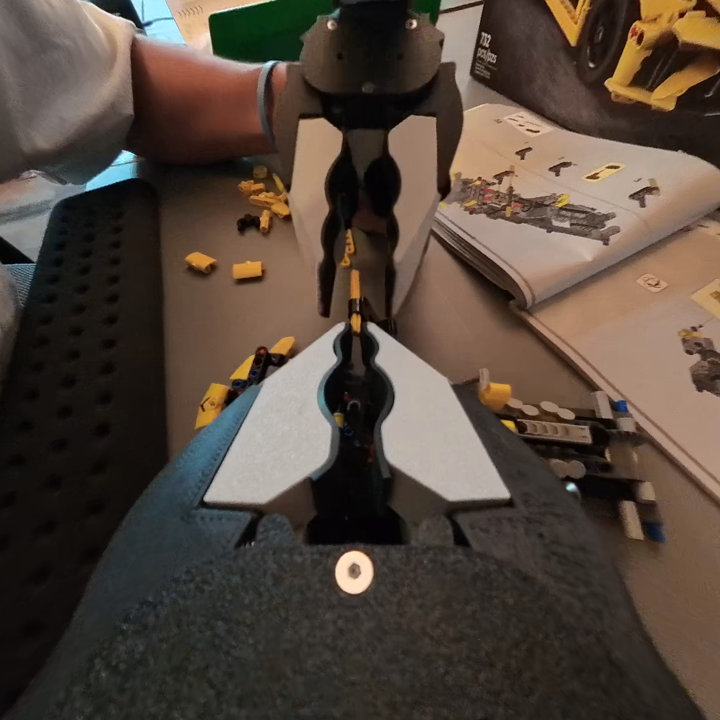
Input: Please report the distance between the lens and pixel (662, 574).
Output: Roughly 5.8 in from the viewpoint.
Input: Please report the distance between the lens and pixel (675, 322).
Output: Roughly 8.2 in from the viewpoint.
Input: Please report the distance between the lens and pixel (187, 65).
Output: Roughly 11.5 in from the viewpoint.
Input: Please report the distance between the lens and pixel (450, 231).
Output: Roughly 10.3 in from the viewpoint.
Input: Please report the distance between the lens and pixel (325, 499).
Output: Roughly 2.9 in from the viewpoint.
